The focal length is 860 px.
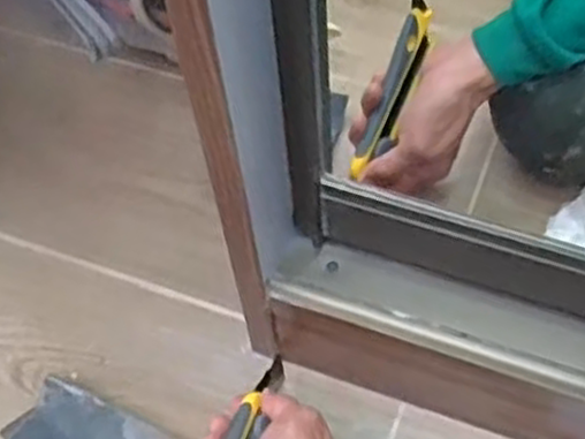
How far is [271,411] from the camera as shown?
549 millimetres

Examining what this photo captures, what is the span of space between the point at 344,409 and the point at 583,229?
0.229 metres

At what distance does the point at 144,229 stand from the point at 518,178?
0.309 m

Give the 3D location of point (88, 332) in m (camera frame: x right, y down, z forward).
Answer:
(-0.153, 0.085, 0.657)

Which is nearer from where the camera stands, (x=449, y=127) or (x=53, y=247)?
(x=449, y=127)

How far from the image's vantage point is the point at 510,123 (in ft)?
2.153

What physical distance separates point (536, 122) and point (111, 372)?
0.363 m

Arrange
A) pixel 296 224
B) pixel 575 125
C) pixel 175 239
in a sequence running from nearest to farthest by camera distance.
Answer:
pixel 296 224, pixel 575 125, pixel 175 239

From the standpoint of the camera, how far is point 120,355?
645 millimetres

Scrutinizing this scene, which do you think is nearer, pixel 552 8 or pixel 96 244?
pixel 552 8

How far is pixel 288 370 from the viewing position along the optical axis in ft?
2.052

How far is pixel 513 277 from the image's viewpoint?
537 mm

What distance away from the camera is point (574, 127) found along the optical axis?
617mm

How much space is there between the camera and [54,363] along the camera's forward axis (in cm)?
64.4

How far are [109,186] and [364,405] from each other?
287mm

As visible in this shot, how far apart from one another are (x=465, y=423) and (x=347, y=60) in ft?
1.163

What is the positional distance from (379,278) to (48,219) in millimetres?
310

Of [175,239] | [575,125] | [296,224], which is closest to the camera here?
[296,224]

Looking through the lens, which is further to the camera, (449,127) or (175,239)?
(175,239)

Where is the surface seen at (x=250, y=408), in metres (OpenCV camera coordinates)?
(-0.027, 0.121, 0.556)

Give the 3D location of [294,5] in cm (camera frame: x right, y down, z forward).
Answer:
(0.1, -9.7, 39.2)

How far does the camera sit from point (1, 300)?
67.7cm

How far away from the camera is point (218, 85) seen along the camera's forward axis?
393mm
